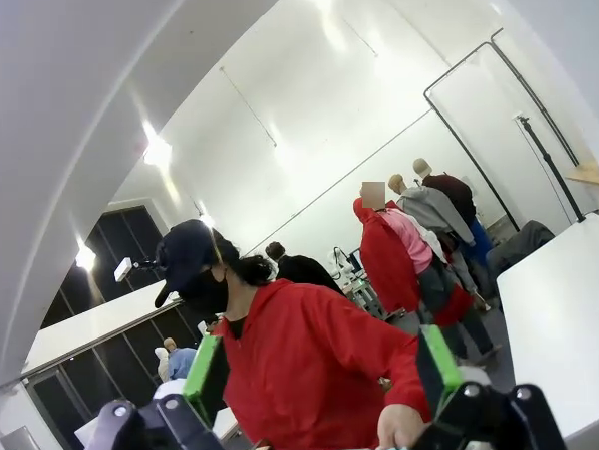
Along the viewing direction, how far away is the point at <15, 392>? It's 4.44 m away.
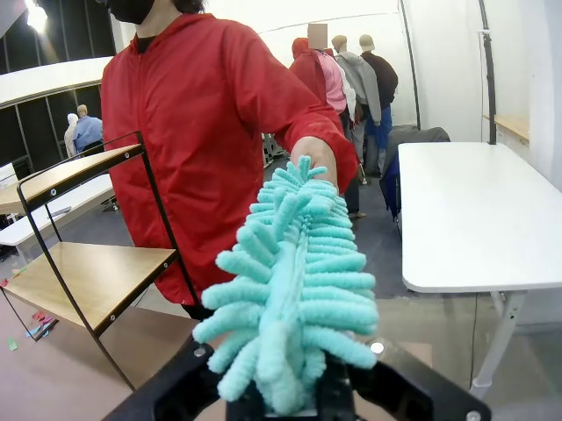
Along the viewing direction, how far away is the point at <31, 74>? It's 3.92 m away.
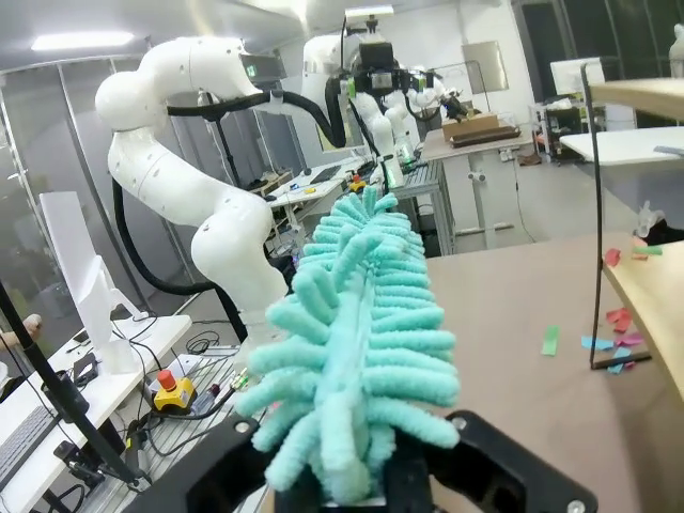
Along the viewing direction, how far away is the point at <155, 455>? It's 0.68 m away.
